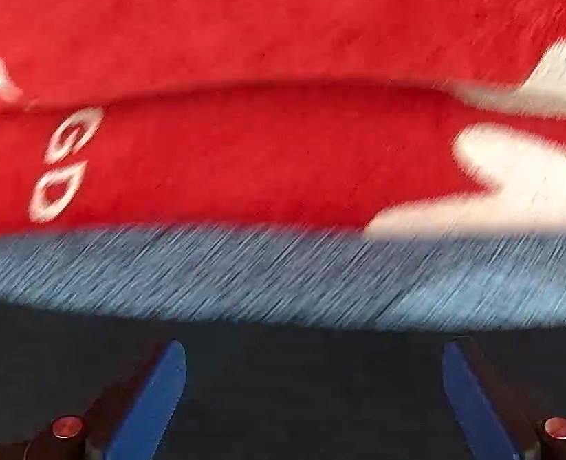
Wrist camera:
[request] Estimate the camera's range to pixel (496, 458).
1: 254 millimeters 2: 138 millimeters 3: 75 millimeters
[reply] 3
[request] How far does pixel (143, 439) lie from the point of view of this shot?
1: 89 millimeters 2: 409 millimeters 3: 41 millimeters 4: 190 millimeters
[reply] 1
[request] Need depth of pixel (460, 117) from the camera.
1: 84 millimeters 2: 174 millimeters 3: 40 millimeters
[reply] 2
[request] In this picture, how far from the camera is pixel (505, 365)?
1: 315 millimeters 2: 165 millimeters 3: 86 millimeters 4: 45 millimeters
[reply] 2
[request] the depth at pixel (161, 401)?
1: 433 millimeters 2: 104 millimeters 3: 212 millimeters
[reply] 2
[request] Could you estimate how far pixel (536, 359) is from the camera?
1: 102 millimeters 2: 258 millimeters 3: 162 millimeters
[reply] 3
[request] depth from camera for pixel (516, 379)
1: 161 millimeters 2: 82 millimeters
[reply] 1
